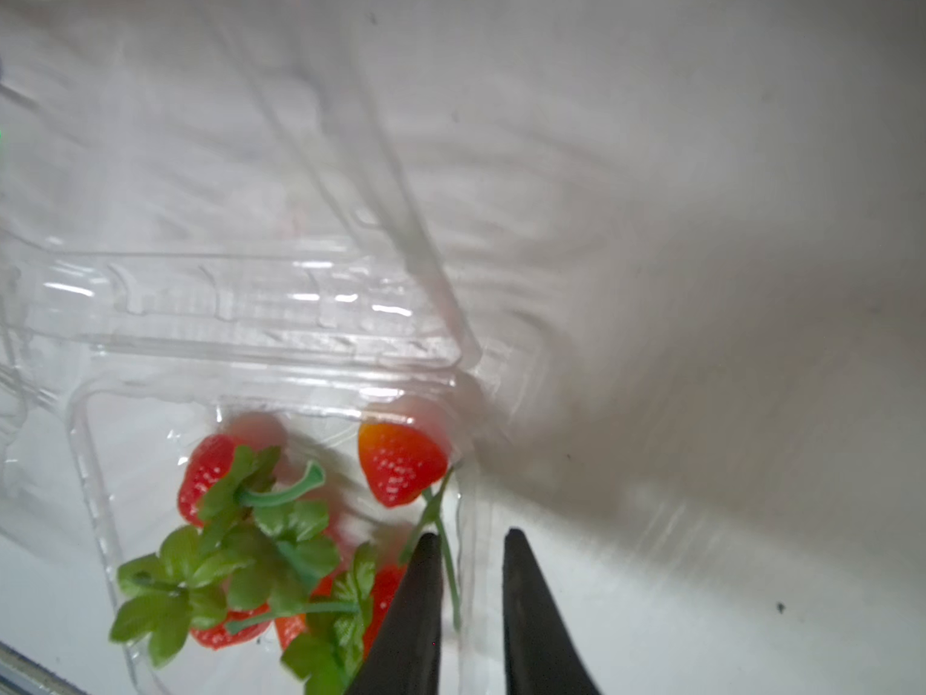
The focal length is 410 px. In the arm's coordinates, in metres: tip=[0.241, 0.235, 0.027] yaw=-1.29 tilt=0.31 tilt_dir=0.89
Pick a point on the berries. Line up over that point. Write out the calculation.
Berries: pixel (399, 462)
Spot straight below the gripper: (472, 501)
Gap right in the picture ≈ -0.021 m
Gap up in the picture ≈ 0.011 m
Picture right, in the arm's axes = (cos(yaw), sin(yaw)) = (cos(-1.29), sin(-1.29)) = (0.277, -0.961)
Picture up, in the arm's axes = (-sin(yaw), cos(yaw)) = (0.961, 0.277)
Move = gap right · picture right + gap up · picture up = -0.021 · (0.277, -0.961) + 0.011 · (0.961, 0.277) = (0.005, 0.023) m
New position = tip + move = (0.241, 0.235) + (0.005, 0.023) = (0.246, 0.258) m
Length of the move = √(0.005² + 0.023²) = 0.024 m
Lined up to begin with (within 0.02 m)? 0.024 ≥ 0.02, so no
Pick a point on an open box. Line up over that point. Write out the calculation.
Open box: pixel (81, 460)
Spot straight below the gripper: (472, 501)
Gap right in the picture ≈ -0.136 m
Gap up in the picture ≈ -0.001 m
Picture right, in the arm's axes = (cos(yaw), sin(yaw)) = (cos(-1.29), sin(-1.29)) = (0.277, -0.961)
Picture up, in the arm's axes = (-sin(yaw), cos(yaw)) = (0.961, 0.277)
Move = gap right · picture right + gap up · picture up = -0.136 · (0.277, -0.961) + (-0.001) · (0.961, 0.277) = (-0.039, 0.130) m
New position = tip + move = (0.241, 0.235) + (-0.039, 0.130) = (0.202, 0.365) m
Length of the move = √((-0.039)² + 0.130²) = 0.136 m
Lined up to begin with (within 0.02 m)? 0.136 ≥ 0.02, so no
